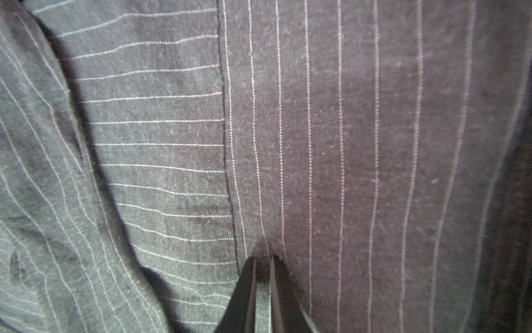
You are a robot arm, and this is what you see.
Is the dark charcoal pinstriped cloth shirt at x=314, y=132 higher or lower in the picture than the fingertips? Higher
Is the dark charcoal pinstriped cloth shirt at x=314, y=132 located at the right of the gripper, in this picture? Yes
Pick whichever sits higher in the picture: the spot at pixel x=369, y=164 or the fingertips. The spot at pixel x=369, y=164
